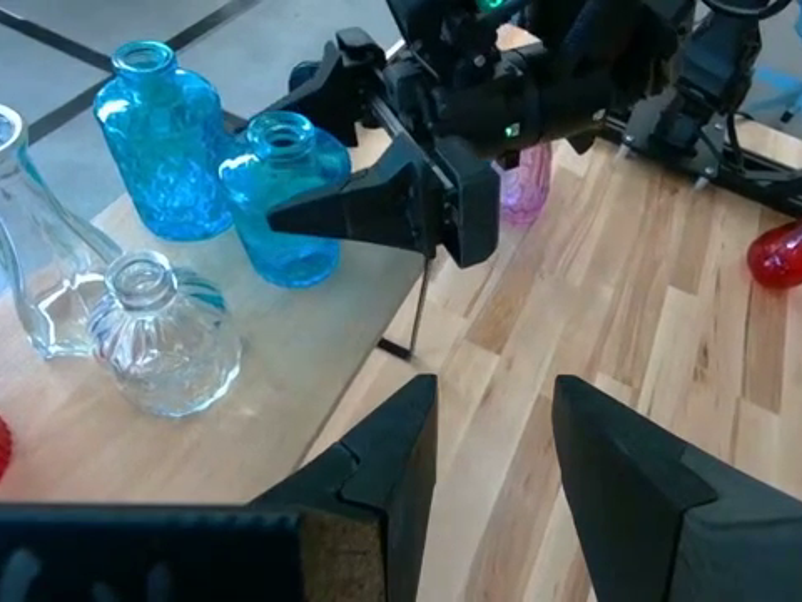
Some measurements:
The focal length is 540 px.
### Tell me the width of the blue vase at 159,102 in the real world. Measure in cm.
roughly 6.0 cm

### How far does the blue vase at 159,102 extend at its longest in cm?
Estimated 11.1 cm.

